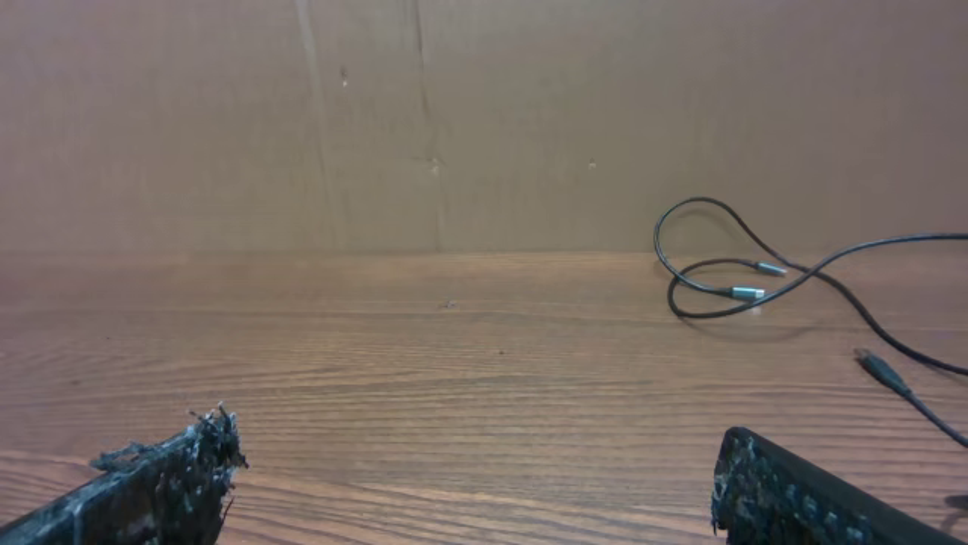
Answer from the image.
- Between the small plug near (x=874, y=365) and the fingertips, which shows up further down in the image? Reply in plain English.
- The fingertips are further down in the image.
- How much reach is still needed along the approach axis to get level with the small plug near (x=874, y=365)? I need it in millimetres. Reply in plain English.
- Along the gripper's pointing direction, the small plug near (x=874, y=365) lies ahead of the fingertips by 243 mm.
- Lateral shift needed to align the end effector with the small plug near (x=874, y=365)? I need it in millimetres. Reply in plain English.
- The TCP must translate sideways to align with the small plug near (x=874, y=365), by 306 mm right.
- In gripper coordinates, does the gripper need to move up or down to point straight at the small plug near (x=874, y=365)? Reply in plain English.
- To aim directly at the small plug near (x=874, y=365), the end effector must shift, in its own frame, down.
